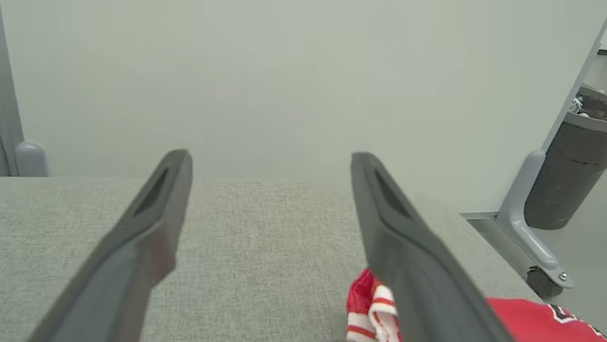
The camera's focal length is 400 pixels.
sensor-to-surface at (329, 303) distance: 27.6 cm
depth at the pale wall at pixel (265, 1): 54.9 cm
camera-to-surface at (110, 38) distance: 51.8 cm
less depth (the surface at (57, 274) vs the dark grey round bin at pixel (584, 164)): the surface at (57, 274)
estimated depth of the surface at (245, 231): 31.8 cm
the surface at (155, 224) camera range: 8.2 cm
